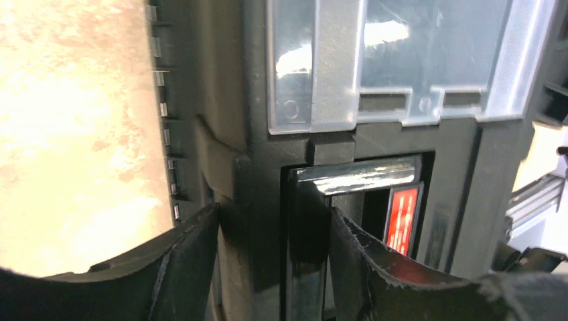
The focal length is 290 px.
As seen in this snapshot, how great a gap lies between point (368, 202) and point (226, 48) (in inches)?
3.79

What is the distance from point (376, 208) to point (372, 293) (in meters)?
0.077

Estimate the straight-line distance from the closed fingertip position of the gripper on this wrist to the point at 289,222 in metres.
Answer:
0.029

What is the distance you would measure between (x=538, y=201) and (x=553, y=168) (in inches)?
3.23

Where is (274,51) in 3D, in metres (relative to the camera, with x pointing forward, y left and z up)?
(0.097, 0.005, 0.038)

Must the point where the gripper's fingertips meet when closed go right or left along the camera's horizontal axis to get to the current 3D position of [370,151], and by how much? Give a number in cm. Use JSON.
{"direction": "right", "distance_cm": 4.4}

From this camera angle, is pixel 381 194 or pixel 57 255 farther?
pixel 57 255

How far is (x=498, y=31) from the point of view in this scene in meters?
0.133

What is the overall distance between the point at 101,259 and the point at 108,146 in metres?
0.120

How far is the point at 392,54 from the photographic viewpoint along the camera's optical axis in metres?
0.116

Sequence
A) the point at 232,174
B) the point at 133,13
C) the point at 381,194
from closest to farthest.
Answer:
the point at 232,174 → the point at 381,194 → the point at 133,13

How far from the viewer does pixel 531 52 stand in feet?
0.465

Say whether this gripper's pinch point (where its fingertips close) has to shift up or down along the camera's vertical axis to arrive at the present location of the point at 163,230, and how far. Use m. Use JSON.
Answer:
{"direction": "down", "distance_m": 0.048}

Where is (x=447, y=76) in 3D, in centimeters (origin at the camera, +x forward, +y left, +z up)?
(12.9, -7.1, 3.9)

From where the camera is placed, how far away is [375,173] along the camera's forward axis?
0.422ft

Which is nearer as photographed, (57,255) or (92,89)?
(92,89)

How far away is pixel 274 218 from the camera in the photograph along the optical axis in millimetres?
118

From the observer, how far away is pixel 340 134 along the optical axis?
0.388 ft

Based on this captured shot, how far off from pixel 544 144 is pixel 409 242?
2.150ft

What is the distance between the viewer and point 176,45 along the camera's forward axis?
154mm

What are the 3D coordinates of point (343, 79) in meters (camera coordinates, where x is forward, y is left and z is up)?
(0.110, -0.021, 0.032)

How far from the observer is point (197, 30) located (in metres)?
0.123

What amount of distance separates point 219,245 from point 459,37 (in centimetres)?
14.6

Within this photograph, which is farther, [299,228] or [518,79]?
[518,79]

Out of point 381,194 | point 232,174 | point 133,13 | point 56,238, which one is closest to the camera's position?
point 232,174

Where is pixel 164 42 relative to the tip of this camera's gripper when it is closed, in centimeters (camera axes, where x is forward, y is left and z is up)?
(1.8, 6.4, 9.4)

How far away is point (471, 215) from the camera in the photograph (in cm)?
16.2
